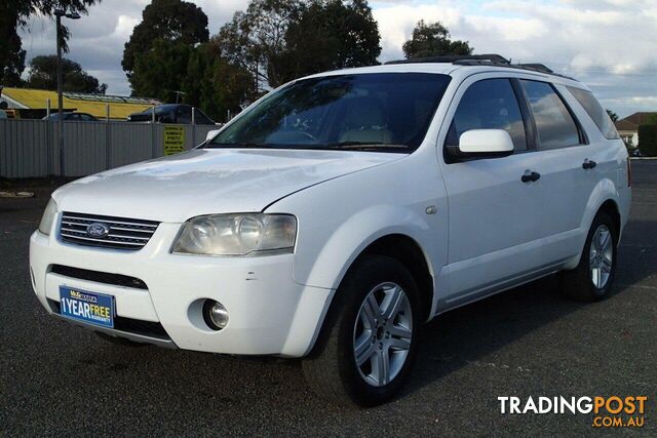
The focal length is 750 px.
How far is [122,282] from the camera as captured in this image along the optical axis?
338cm

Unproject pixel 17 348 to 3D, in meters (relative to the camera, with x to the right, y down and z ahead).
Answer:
(-1.88, 0.78, 4.55)

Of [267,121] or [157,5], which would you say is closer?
[267,121]

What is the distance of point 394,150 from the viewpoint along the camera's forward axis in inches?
160

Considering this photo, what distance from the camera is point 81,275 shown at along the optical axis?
3.53 m

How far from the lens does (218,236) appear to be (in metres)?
3.23

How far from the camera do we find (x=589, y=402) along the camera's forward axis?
376 cm

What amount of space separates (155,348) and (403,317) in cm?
167

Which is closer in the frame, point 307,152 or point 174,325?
point 174,325

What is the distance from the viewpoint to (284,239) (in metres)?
3.21

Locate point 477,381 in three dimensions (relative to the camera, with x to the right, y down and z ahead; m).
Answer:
(0.81, 0.88, 4.04)

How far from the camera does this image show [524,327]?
16.9ft

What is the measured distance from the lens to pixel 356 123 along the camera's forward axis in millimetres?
4434

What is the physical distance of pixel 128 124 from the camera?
68.3 ft

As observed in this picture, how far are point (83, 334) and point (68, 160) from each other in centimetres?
1528

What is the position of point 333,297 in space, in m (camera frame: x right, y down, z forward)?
(0.02, 0.35, 3.35)

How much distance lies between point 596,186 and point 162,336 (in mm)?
3651

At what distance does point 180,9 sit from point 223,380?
72.8 meters

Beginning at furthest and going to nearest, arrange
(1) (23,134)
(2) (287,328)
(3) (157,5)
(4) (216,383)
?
(3) (157,5), (1) (23,134), (4) (216,383), (2) (287,328)

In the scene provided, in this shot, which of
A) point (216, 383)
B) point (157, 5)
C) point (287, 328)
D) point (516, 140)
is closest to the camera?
point (287, 328)

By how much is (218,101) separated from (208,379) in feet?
145

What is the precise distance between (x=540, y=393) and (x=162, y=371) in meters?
2.04

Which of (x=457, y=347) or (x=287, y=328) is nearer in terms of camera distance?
(x=287, y=328)
